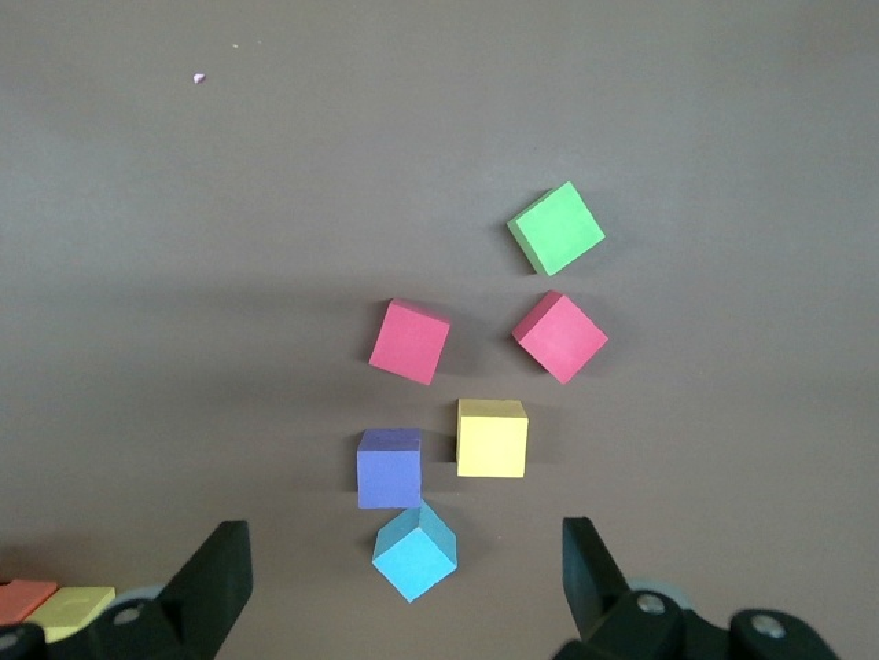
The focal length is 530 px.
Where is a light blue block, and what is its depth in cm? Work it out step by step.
Pixel: (415, 554)
Endpoints: (384, 575), (447, 526)
Size in the image = √((447 − 384)² + (575 − 526)²) = 80 px
Real size ≈ 8.0 cm
Depth = focal length × real size ÷ size in the image = 530 × 8.0 ÷ 80 = 53.0 cm
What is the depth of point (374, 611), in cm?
58.8
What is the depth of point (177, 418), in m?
0.55
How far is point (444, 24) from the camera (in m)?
0.49
